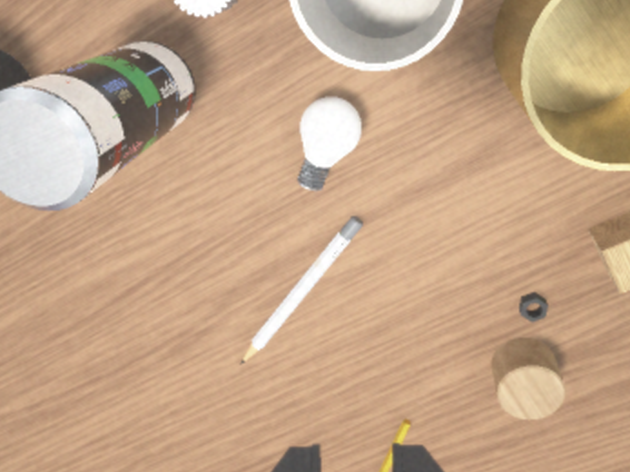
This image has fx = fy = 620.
Need to know if the can at (80, 124) is further from the camera than the pencil at (304, 285).
1) No 2) Yes
1

Quick one: depth of the bulb at (325, 138)?
1) 33.6 centimetres 2) 47.0 centimetres
1

What is the distance between the camera and the point at (467, 398)?
1) 20.9 centimetres 2) 44.2 centimetres 3) 4.7 centimetres 4) 9.9 centimetres
2

